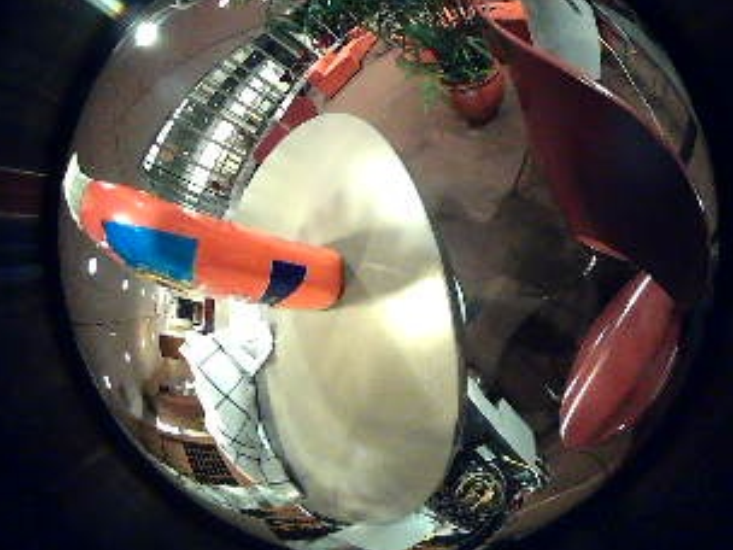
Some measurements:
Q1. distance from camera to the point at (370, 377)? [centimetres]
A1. The depth is 11.9 cm.

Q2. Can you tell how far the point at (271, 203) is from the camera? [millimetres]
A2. It's roughly 302 mm from the lens.

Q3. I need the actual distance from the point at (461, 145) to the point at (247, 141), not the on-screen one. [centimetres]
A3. Looks like 543.7 cm.

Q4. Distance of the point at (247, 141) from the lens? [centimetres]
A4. Maybe 353.4 cm.

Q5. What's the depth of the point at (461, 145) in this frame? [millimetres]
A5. 839 mm or so.

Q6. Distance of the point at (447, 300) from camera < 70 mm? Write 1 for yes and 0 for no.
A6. 0

